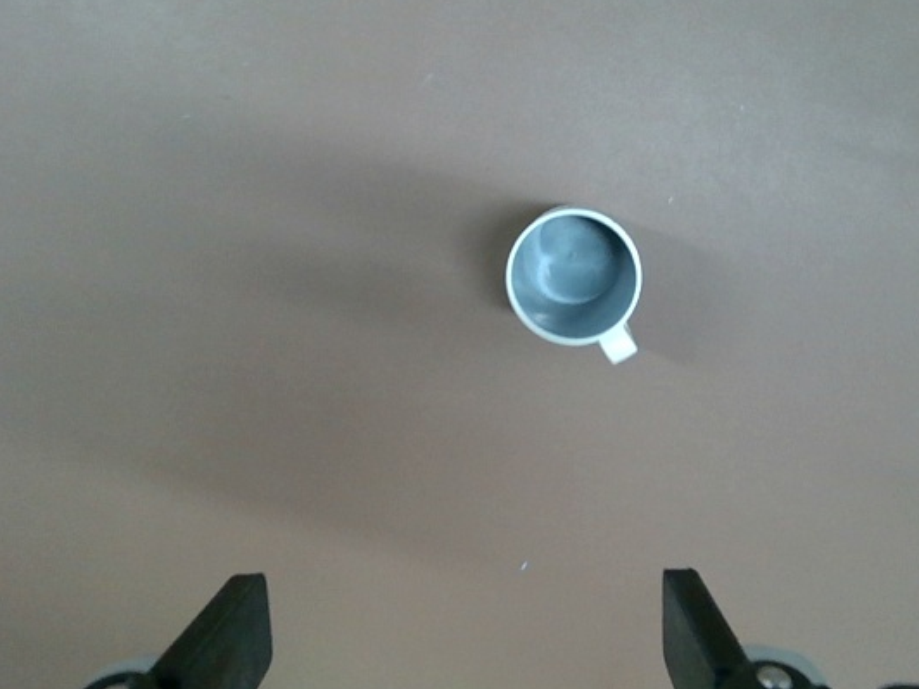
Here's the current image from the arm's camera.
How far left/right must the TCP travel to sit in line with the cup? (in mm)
right 60

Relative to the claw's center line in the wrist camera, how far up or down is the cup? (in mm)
up 73

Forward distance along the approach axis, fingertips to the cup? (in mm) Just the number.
347

